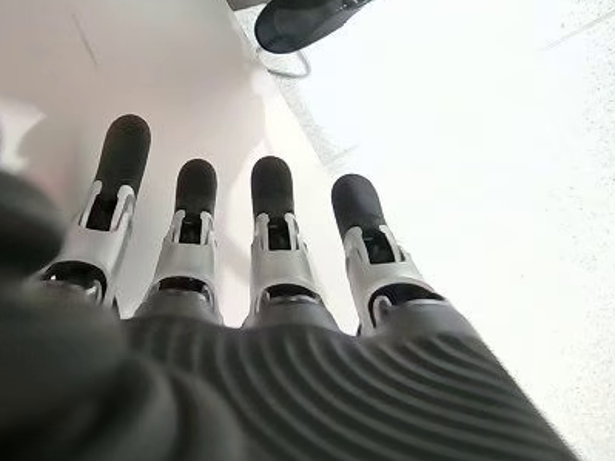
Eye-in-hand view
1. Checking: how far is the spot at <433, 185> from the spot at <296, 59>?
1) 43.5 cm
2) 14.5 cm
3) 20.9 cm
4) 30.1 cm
3) 20.9 cm
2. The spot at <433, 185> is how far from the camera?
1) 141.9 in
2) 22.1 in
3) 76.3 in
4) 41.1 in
2) 22.1 in
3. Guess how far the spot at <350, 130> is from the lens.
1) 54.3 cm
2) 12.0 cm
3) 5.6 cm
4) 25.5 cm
1) 54.3 cm
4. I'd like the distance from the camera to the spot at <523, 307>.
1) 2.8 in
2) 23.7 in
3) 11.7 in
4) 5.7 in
2) 23.7 in
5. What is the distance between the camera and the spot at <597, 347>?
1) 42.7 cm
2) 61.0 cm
2) 61.0 cm
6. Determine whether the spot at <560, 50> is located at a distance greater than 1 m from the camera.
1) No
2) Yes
1) No
